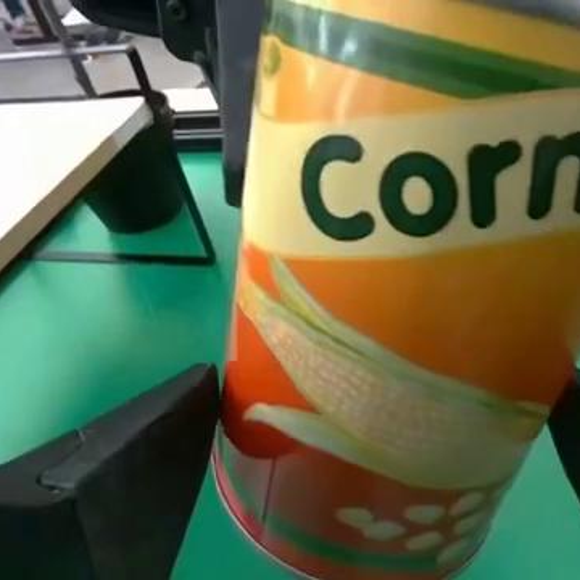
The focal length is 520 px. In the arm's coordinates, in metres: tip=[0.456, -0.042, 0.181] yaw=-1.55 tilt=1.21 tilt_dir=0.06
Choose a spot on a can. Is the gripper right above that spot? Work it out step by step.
Can: at (429, 290)
Where the gripper would land: (384, 385)
Offset right in the image ≈ 0.007 m
Offset up in the image ≈ -0.018 m (measured in the arm's xy plane; from this camera angle, the point appears above the landing spot)
Image right, in the arm's axes = (cos(yaw), sin(yaw)) = (cos(-1.55), sin(-1.55)) = (0.021, -1.000)
Image up, in the arm's axes = (-sin(yaw), cos(yaw)) = (1.000, 0.021)
Move = offset right * image right + offset up * image up = 0.007 * (0.021, -1.000) + (-0.018) * (1.000, 0.021) = (-0.018, -0.007) m
Target = tip + move = (0.456, -0.042) + (-0.018, -0.007) = (0.438, -0.049) m
Length of the move = sqrt((-0.018)^2 + (-0.007)^2) = 0.019 m
Lined up (within 0.02 m)? 0.019 < 0.02, so yes
